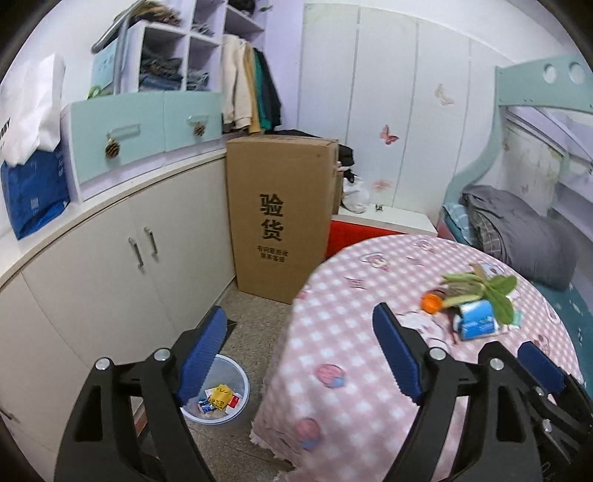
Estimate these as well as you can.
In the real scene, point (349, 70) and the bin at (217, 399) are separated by 182.5 cm, point to point.
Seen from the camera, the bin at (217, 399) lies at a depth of 64.7 cm.
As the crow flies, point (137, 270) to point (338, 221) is 104.8 cm.
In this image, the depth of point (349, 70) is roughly 109.2 cm.
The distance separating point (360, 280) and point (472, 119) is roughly 154.9 cm.
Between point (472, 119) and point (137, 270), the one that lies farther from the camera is point (472, 119).
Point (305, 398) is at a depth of 17.4 cm.
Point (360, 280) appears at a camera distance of 32.3 cm.
